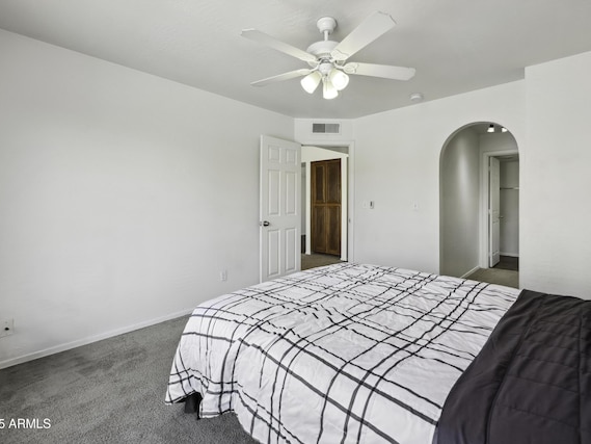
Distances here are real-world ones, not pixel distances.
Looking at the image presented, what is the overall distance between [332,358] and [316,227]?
5557mm

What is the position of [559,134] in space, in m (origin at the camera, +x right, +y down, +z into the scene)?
(2.27, -0.75, 2.50)

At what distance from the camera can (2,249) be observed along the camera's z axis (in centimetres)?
229

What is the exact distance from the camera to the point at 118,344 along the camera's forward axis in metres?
2.63

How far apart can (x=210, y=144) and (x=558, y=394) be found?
341 centimetres

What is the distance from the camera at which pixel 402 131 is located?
3.87 metres

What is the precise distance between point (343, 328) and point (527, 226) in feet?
7.73

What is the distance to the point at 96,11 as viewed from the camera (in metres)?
2.03

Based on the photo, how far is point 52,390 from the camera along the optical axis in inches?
79.2

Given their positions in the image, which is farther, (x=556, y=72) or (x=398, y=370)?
(x=556, y=72)

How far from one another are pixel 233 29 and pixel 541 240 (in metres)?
3.09

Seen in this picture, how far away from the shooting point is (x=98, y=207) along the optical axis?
8.83 feet

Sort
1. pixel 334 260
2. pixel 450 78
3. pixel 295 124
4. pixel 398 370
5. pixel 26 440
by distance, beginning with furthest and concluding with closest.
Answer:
1. pixel 334 260
2. pixel 295 124
3. pixel 450 78
4. pixel 26 440
5. pixel 398 370

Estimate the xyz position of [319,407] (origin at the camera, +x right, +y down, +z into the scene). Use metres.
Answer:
(0.08, 0.63, 1.03)

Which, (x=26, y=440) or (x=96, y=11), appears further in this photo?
(x=96, y=11)

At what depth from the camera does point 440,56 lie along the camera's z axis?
98.6 inches

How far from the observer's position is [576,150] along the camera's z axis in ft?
7.95

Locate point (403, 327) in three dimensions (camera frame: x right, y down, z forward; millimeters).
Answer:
(504, 488, 1384)

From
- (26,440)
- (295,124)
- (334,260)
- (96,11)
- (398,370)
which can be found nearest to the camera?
(398,370)

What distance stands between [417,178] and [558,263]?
5.59 ft

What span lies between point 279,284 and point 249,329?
67 centimetres

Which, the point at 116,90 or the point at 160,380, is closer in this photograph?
the point at 160,380

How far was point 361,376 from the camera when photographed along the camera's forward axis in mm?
1015
